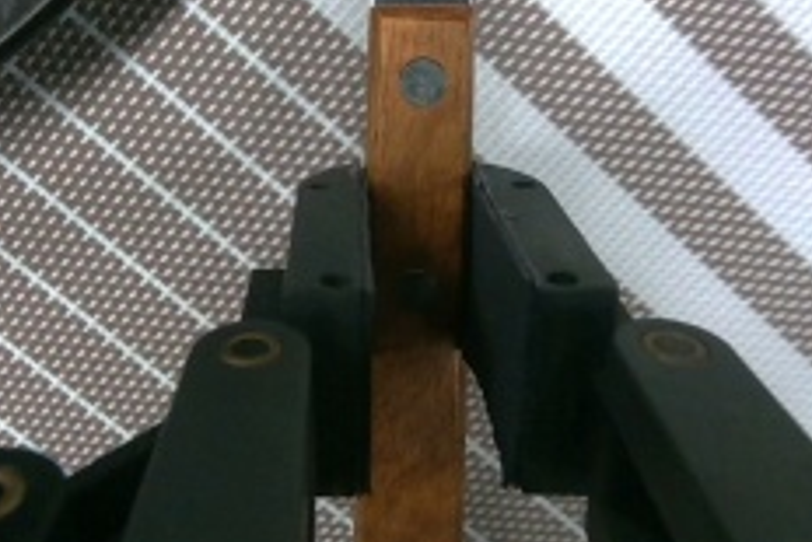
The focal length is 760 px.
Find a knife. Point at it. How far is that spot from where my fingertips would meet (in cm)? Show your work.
Where the fingertips would meet: at (418, 225), depth ≈ 11.4 cm
Knife: at (407, 274), depth ≈ 9.4 cm
Ahead = object depth − fingertip depth = 9.4 − 11.4 = -2.0 cm
Right of the fingertips ≈ -0.3 cm
Down from the fingertips ≈ 0.5 cm
Distance = √(ahead² + right² + down²) = √((-2.0)² + (-0.3)² + 0.5²) = 2.1 cm
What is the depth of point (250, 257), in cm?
12.8
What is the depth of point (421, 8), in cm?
9.1
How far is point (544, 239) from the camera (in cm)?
8.1
